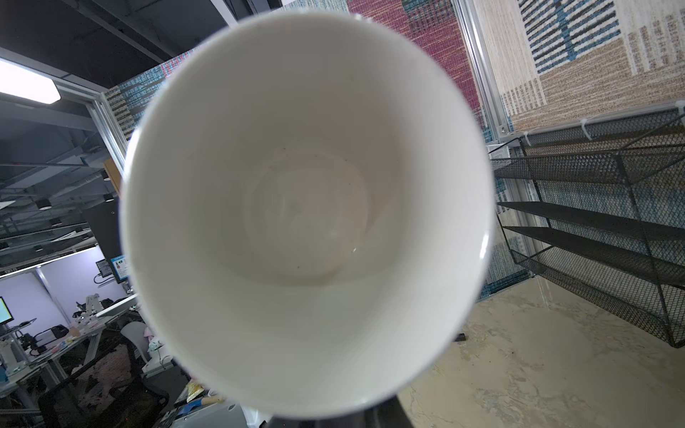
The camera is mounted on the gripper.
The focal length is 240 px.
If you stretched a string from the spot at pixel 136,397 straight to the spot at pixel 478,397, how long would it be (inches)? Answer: 78.0
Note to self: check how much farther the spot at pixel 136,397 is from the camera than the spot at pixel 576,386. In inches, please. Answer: 41.9
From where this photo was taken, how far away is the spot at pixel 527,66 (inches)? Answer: 22.1
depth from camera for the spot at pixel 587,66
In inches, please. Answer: 17.6
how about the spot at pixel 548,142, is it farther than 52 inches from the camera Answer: No
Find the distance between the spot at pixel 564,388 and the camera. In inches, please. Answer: 17.0
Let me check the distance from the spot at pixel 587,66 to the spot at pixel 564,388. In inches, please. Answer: 21.8
